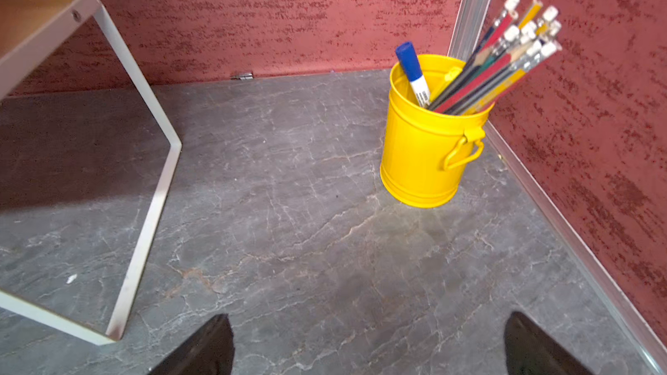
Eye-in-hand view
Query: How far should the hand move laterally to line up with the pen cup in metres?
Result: 0.056 metres to the right
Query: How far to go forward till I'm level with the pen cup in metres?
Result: roughly 0.164 metres
